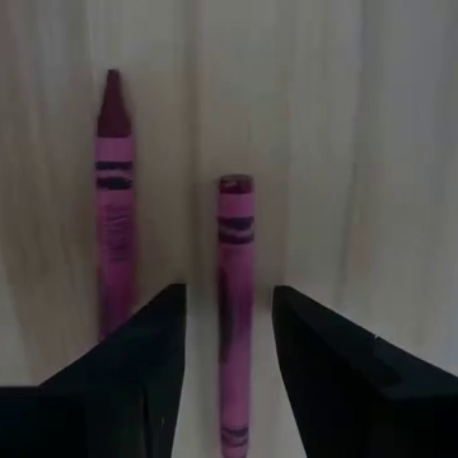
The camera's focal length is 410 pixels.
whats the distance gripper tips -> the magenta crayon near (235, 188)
approx 1.2 inches

